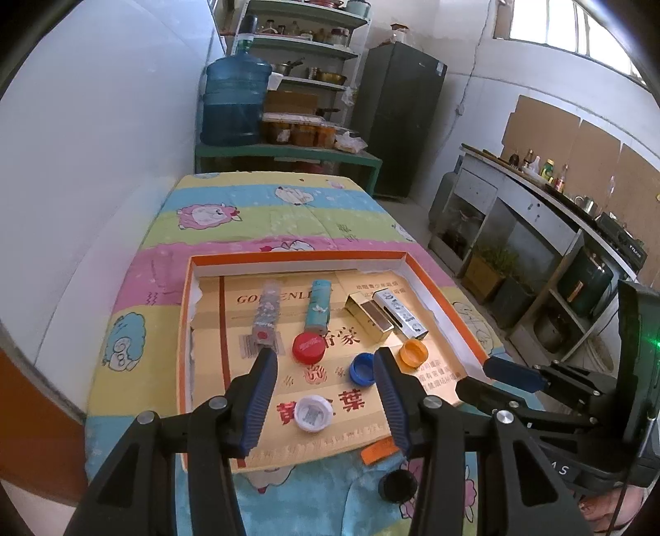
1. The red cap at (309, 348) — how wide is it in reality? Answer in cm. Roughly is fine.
Roughly 3cm.
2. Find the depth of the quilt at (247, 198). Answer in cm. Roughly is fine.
Roughly 48cm.
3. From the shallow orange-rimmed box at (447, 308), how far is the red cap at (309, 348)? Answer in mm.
Roughly 184mm.
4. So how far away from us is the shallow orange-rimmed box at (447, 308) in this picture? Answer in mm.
Roughly 292mm.
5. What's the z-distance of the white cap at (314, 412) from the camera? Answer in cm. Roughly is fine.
Roughly 19cm.
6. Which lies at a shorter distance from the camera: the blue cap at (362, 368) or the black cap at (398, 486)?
The black cap.
